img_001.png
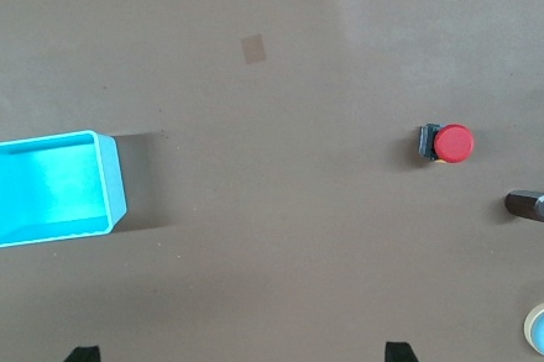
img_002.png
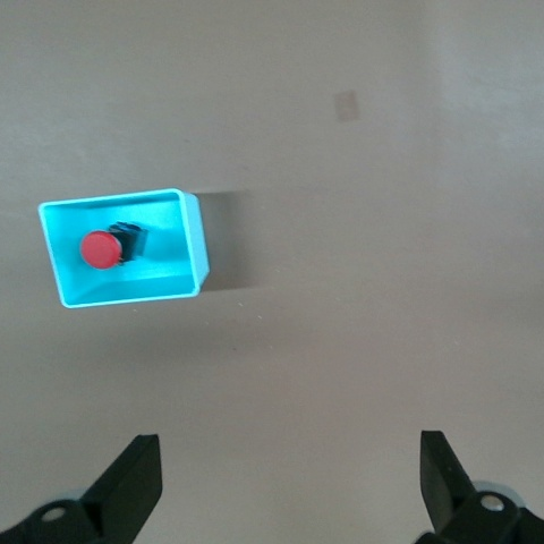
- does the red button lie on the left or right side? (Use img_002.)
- Left.
